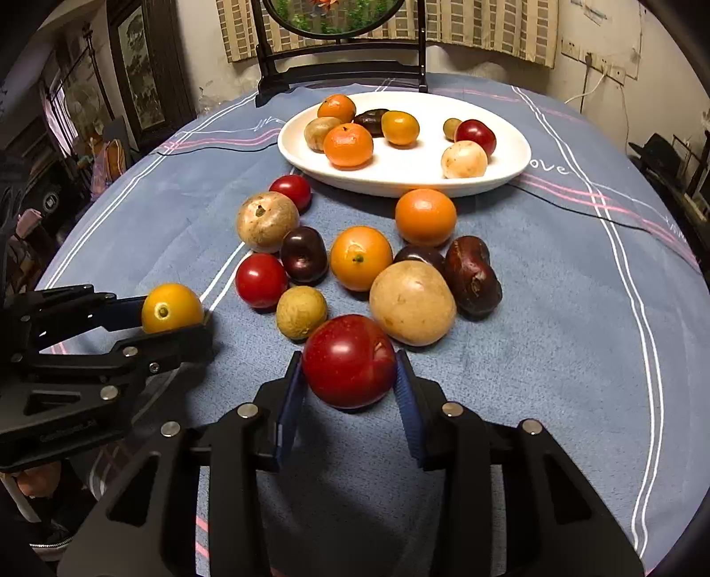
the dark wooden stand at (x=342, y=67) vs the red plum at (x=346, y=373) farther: The dark wooden stand
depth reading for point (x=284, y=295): 134 millimeters
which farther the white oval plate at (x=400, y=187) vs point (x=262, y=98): Point (x=262, y=98)
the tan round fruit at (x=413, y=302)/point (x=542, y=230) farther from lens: Point (x=542, y=230)
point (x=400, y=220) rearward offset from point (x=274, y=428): 91 millimeters
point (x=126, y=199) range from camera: 283 millimeters
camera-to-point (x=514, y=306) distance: 139 millimeters
